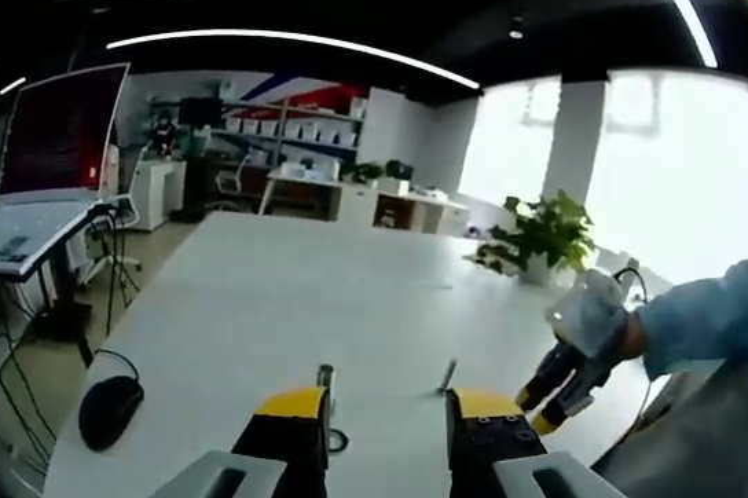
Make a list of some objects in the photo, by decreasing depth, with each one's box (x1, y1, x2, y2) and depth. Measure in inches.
- office chair: [212, 150, 252, 212], 156.7 in
- white cabinet: [436, 206, 470, 237], 143.9 in
- green potted plant: [349, 162, 384, 186], 139.8 in
- green potted plant: [377, 160, 414, 195], 130.9 in
- white cabinet: [336, 186, 378, 228], 121.6 in
- large black monitor: [179, 98, 223, 128], 112.2 in
- white cabinet: [131, 160, 186, 231], 99.8 in
- green potted plant: [474, 190, 595, 286], 35.2 in
- small metal cylinder: [316, 365, 336, 417], 11.2 in

